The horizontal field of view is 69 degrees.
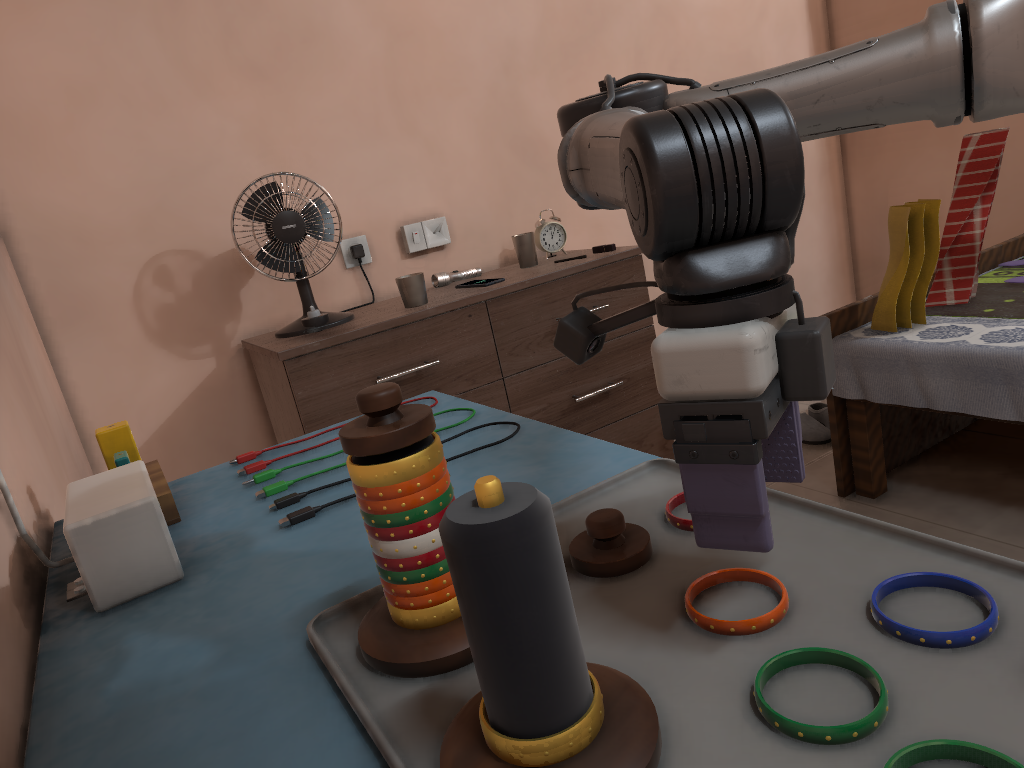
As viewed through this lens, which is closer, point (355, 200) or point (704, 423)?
point (704, 423)

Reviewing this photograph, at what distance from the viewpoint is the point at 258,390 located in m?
2.112

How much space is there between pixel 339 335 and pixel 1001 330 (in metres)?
1.592

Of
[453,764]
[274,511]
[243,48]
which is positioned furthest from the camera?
[243,48]

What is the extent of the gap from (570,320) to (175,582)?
0.463m

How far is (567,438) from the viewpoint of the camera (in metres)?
0.818

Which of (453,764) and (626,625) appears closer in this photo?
(453,764)

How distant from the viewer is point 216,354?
2.046 metres

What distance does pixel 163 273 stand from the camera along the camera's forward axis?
77.07 inches

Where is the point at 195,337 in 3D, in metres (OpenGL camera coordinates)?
(-0.860, 0.126, -2.014)

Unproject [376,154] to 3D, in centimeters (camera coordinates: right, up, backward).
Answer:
(-40.3, 68.3, -220.6)

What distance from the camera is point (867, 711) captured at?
0.346 metres

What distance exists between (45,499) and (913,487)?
83.28 inches

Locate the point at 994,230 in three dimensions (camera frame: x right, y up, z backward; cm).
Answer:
(181.8, 57.9, -279.2)

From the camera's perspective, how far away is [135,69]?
1874 mm

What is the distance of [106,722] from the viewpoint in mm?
484

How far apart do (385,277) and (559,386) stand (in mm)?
642

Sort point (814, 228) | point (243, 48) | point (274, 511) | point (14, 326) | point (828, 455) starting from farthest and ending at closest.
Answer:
1. point (814, 228)
2. point (828, 455)
3. point (243, 48)
4. point (14, 326)
5. point (274, 511)

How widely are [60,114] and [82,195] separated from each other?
0.636 feet

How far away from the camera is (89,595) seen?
0.639 meters

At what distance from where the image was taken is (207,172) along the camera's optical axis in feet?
6.506

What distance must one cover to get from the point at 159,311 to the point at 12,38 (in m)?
0.701
